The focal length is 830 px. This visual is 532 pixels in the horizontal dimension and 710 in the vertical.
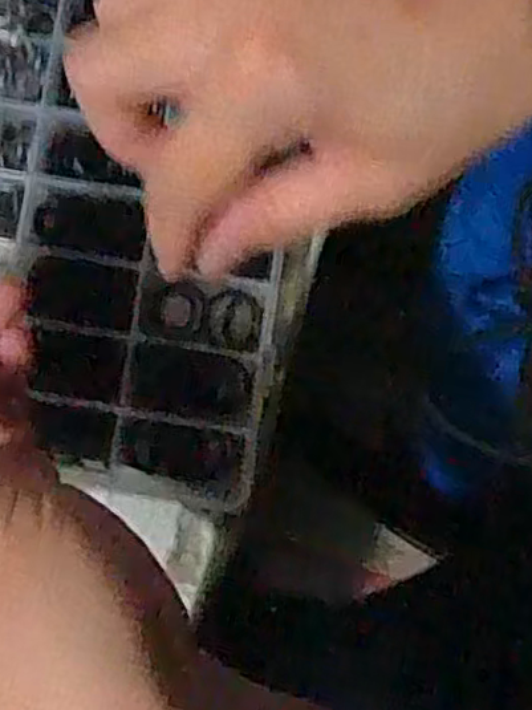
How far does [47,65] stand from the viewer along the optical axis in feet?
0.87

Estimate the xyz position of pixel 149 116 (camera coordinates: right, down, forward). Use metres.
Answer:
(-0.030, -0.061, 0.204)

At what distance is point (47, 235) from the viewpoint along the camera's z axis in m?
0.27

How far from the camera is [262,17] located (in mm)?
174

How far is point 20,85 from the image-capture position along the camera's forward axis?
26.4cm

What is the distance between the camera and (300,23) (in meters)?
0.17

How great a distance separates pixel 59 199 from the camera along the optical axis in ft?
0.88

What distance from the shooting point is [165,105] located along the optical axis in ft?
0.66

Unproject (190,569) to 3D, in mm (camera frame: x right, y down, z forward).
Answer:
(-28, 74, 301)

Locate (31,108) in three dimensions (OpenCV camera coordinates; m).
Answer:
(-0.079, -0.083, 0.265)

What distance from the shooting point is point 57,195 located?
26.8 cm

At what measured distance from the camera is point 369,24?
0.18 meters
